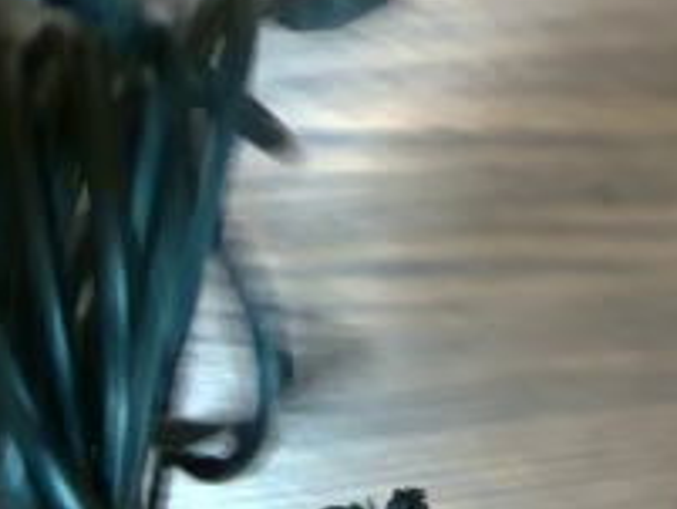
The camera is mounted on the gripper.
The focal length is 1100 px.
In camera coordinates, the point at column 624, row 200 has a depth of 26.7 centimeters.
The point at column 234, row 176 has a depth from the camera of 23.8 centimeters.
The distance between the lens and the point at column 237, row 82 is 22.4 centimeters.
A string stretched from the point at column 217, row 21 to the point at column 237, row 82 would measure 1.3 centimeters.
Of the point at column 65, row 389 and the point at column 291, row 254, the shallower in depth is the point at column 65, row 389.
